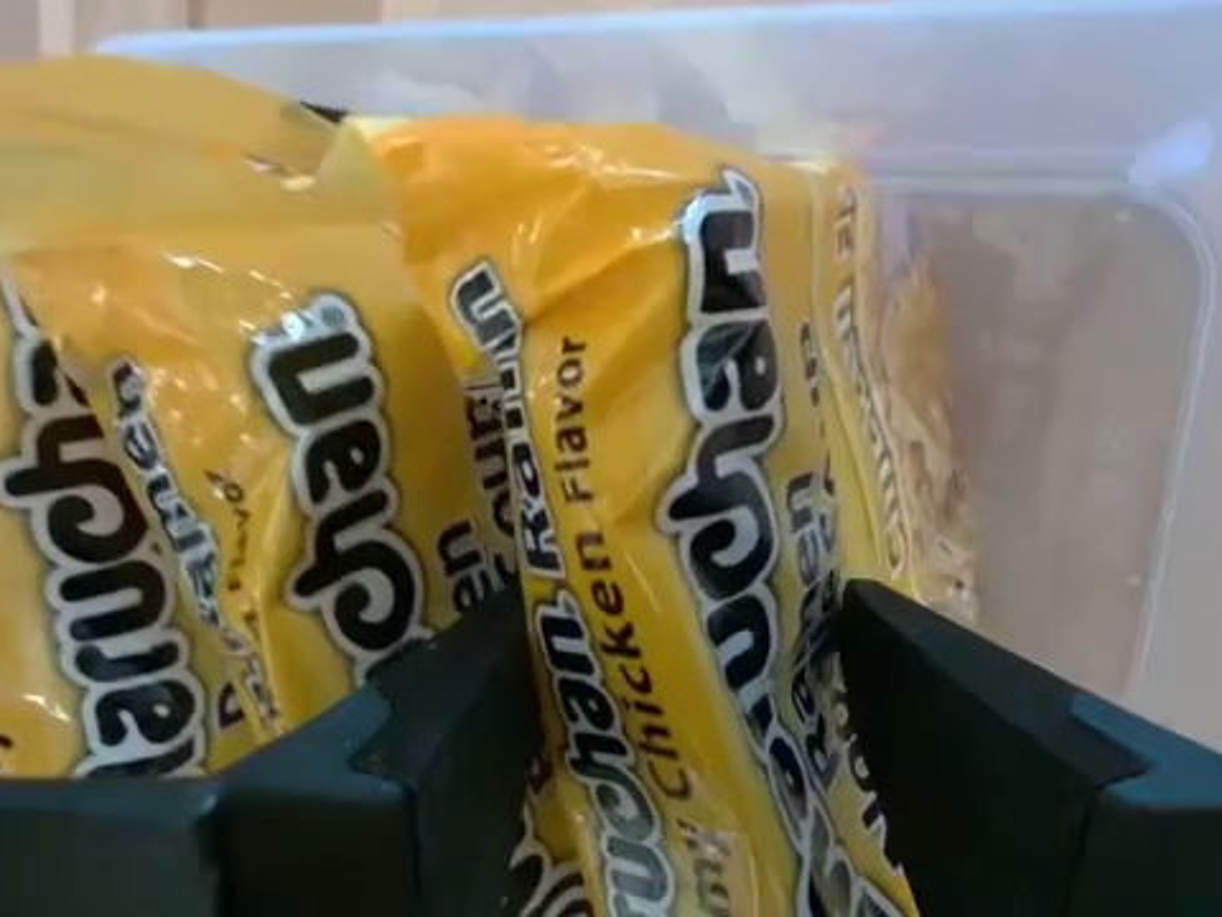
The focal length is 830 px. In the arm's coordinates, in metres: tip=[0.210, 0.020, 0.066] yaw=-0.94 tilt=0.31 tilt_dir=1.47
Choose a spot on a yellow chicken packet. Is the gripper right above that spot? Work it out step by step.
Yellow chicken packet: at (670, 485)
Going straight down, the gripper lands at: (689, 611)
Error right in the picture ≈ 0.002 m
Error up in the picture ≈ 0.022 m
Picture right, in the arm's axes = (cos(yaw), sin(yaw)) = (cos(-0.94), sin(-0.94)) = (0.590, -0.808)
Picture up, in the arm's axes = (-sin(yaw), cos(yaw)) = (0.808, 0.590)
Move = error right · picture right + error up · picture up = 0.002 · (0.590, -0.808) + 0.022 · (0.808, 0.590) = (0.019, 0.011) m
Target = tip + move = (0.210, 0.020) + (0.019, 0.011) = (0.229, 0.031) m
Distance to move = √(0.019² + 0.011²) = 0.022 m
Lined up (within 0.02 m)? 0.022 ≥ 0.02, so no
